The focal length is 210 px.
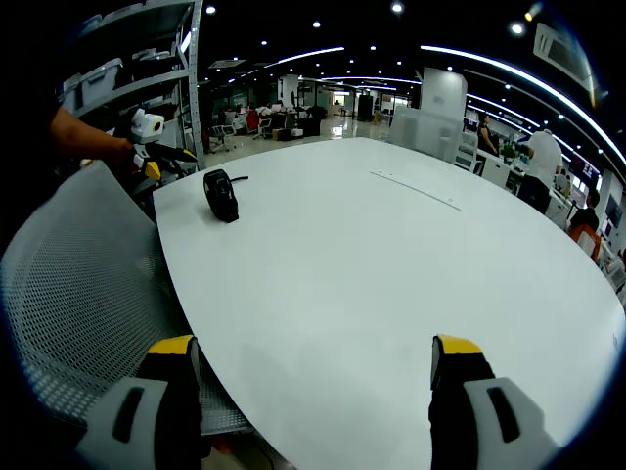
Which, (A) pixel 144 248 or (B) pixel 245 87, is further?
(B) pixel 245 87

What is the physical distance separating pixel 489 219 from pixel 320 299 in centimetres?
52.2

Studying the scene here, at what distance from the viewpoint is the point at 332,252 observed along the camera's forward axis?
305mm

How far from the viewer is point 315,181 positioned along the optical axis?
0.52 meters

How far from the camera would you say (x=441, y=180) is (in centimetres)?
61.8

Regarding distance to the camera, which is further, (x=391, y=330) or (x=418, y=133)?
(x=418, y=133)

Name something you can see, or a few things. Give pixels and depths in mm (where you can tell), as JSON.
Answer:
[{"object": "grey mesh chair", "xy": [67, 312]}, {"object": "tape measure", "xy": [222, 194], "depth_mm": 342}]

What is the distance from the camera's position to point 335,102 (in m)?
5.21

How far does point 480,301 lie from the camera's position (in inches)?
8.81

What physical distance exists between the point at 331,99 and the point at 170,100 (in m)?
5.17

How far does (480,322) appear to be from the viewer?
0.20m

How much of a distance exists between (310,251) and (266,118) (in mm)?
5418

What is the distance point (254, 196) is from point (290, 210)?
0.368ft

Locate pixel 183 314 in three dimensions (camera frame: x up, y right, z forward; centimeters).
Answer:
(-9.3, -16.8, 20.9)

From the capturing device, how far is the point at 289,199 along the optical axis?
0.44 metres

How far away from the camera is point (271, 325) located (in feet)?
0.68

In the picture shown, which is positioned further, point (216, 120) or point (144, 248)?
point (216, 120)

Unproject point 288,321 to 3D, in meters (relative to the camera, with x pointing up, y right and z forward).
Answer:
(-0.088, -0.031, 0.212)
